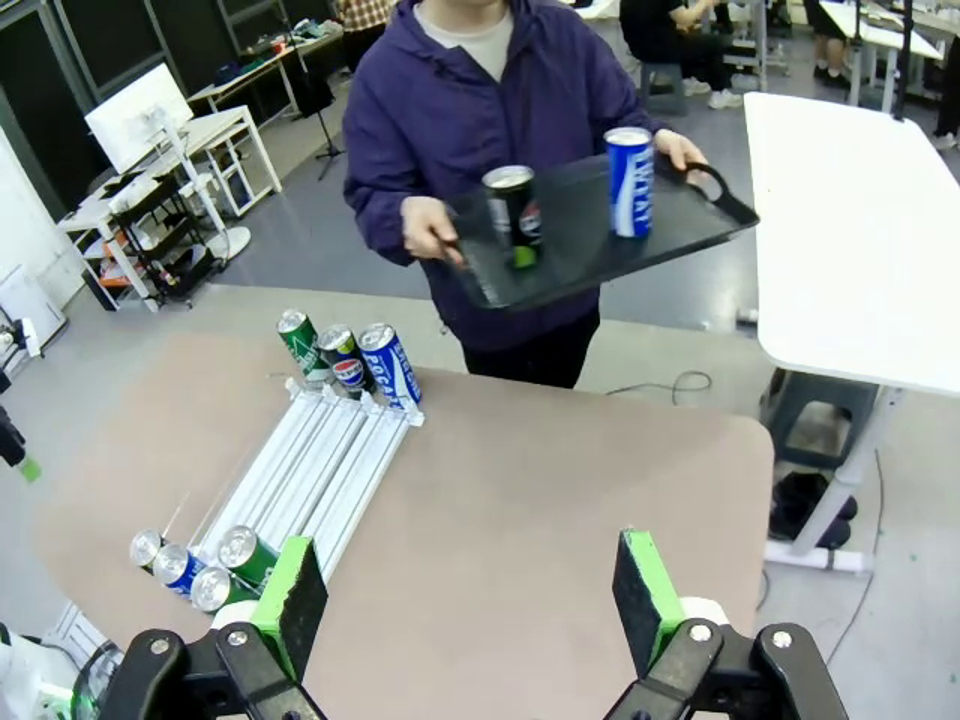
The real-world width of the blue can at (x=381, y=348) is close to 0.05 m.
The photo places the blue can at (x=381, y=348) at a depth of 0.70 m.
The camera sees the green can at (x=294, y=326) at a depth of 0.76 m.
